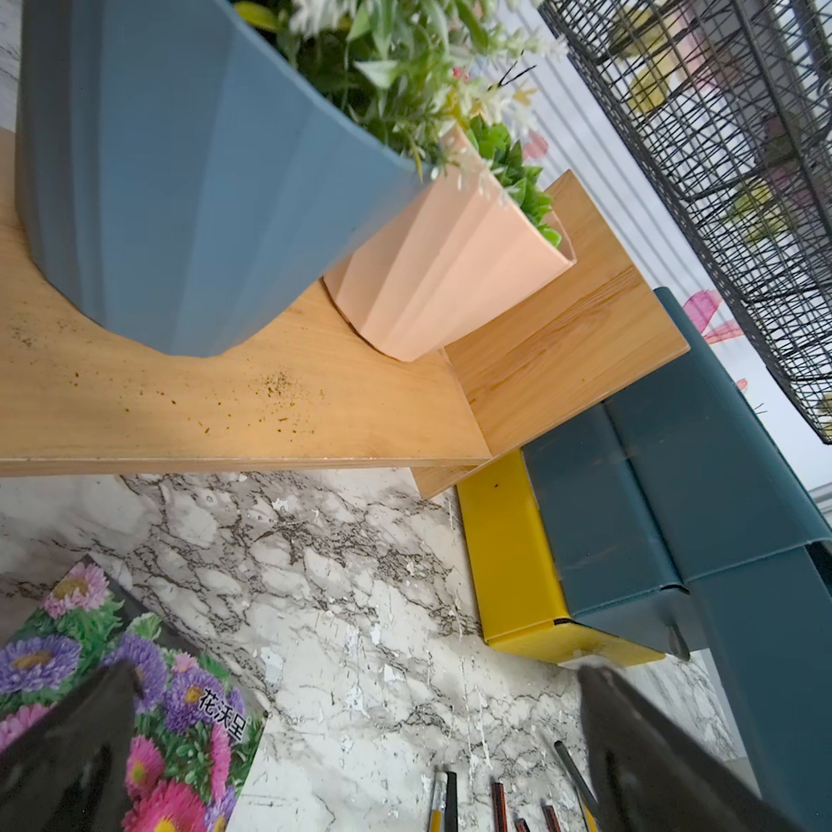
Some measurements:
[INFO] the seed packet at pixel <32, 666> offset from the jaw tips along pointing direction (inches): 2
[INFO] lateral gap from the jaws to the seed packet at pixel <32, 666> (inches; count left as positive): 5
